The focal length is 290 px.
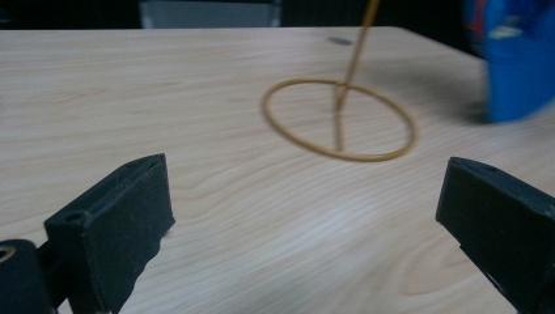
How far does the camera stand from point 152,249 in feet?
0.26

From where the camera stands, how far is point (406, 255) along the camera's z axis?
0.17 meters

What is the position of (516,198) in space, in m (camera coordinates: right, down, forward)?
(0.056, 0.010, 0.066)

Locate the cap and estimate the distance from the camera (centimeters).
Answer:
(517, 67), 32.2 centimeters

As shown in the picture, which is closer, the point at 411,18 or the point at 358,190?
the point at 358,190

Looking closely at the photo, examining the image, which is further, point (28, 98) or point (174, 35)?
point (174, 35)

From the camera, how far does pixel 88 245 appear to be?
0.06 metres

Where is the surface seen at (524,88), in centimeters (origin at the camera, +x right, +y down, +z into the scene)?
(29.1, -8.2, 33.3)

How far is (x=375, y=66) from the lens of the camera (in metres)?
0.44

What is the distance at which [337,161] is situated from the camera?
23.6 cm

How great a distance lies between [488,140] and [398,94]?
4.50 inches

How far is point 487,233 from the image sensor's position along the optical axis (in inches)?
2.92

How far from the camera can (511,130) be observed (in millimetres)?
327

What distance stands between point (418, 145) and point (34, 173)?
0.31m

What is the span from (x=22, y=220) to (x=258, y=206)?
0.13m

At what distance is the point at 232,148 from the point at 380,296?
14.7 cm

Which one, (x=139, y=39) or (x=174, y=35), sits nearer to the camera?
(x=139, y=39)

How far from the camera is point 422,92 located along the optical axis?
0.38m
